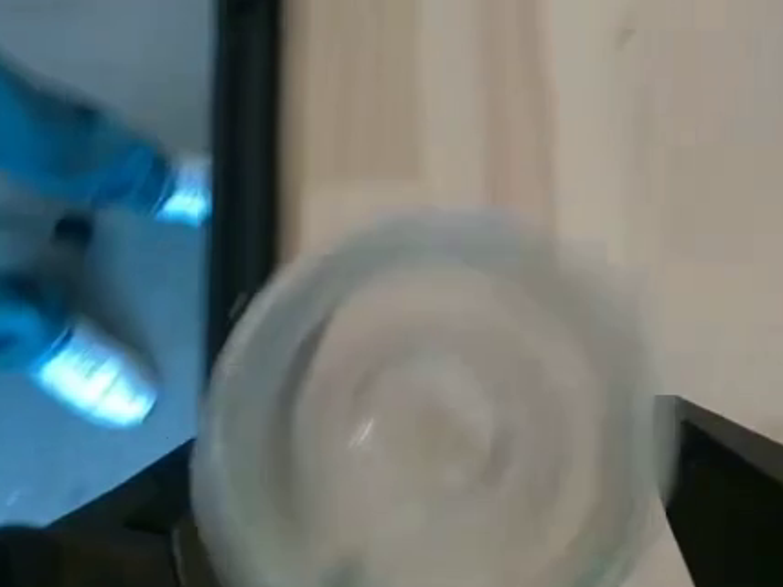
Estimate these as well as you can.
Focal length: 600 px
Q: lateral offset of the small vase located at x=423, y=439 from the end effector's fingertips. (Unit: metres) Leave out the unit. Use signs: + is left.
0.013
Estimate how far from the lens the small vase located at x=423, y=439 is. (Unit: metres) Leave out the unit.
0.203
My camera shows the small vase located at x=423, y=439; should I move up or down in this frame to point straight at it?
down
